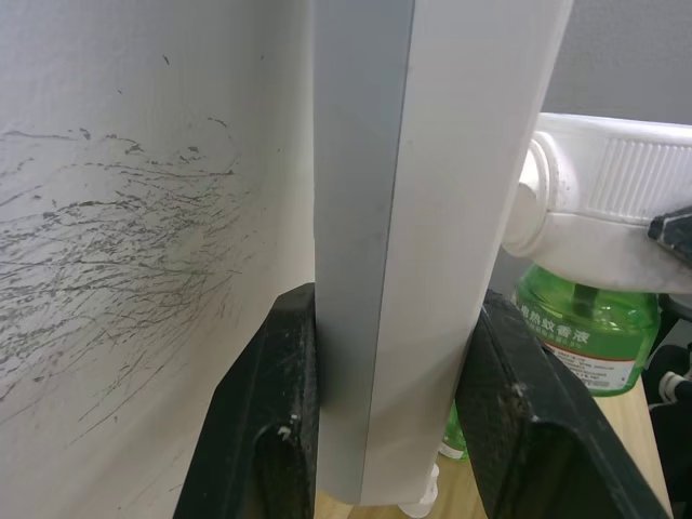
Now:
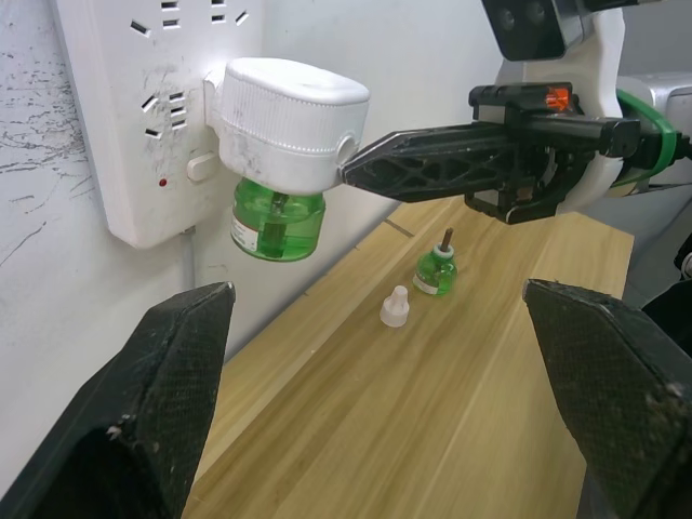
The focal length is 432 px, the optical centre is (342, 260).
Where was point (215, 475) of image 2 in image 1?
out of view
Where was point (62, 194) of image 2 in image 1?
out of view
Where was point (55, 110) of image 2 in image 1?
out of view
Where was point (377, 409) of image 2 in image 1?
out of view
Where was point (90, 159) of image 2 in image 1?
out of view
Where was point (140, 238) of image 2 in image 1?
out of view
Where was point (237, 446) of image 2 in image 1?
out of view
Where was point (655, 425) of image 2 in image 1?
on the gripper
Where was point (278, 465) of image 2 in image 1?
out of view
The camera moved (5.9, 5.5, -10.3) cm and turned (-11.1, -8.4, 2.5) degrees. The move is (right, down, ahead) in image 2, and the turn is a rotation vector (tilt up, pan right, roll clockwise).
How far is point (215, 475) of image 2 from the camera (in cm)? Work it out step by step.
Same point in image 1: out of view, so can't triangulate
Depth ≈ 30.4 cm
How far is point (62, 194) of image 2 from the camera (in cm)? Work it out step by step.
Same point in image 1: out of view, so can't triangulate
Depth ≈ 18.2 cm
